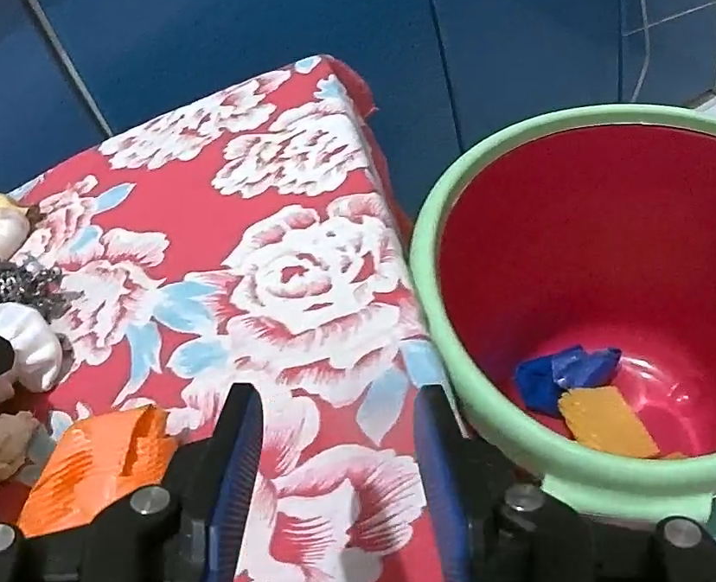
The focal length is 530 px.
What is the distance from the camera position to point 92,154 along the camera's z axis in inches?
17.05

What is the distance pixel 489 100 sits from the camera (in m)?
0.783

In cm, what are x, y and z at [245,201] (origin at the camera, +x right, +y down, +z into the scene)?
(-6.8, -5.3, 31.1)

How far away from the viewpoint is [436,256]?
0.861 feet

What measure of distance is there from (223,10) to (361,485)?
56.2 cm

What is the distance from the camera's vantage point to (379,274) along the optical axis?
9.58 inches

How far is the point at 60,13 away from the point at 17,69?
84 millimetres

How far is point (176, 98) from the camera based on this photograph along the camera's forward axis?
0.595 m

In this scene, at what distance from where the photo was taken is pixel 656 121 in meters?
0.290

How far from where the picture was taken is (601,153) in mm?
318

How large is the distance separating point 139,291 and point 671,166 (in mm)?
342

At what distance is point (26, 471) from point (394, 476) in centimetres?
18.4

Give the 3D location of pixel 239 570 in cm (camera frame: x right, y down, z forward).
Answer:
(-4.1, 10.1, 16.9)

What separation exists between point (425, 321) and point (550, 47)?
0.727m

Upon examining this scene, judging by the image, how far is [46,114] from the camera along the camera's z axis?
533mm

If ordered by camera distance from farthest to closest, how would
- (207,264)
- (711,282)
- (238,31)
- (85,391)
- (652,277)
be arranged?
(238,31)
(652,277)
(711,282)
(207,264)
(85,391)

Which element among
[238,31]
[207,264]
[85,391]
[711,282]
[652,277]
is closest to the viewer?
[85,391]

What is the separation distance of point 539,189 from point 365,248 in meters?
0.147

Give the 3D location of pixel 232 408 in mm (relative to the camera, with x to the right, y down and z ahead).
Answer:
(-27, 25, 109)

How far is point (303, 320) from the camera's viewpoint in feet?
0.781

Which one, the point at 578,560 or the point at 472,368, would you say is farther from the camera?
the point at 472,368

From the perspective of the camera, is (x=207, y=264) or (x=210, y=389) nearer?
(x=210, y=389)

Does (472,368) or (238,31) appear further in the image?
(238,31)
